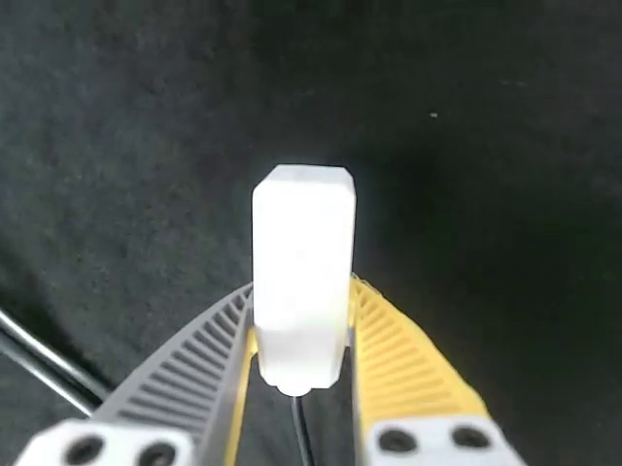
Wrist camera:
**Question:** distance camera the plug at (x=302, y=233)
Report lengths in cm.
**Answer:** 9.8 centimetres

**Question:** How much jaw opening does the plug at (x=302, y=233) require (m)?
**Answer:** 0.023 metres

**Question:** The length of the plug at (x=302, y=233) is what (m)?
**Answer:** 0.058 metres

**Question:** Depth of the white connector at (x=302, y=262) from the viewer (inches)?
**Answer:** 4.0 inches

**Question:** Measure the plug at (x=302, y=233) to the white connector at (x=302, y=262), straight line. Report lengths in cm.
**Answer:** 0.7 centimetres

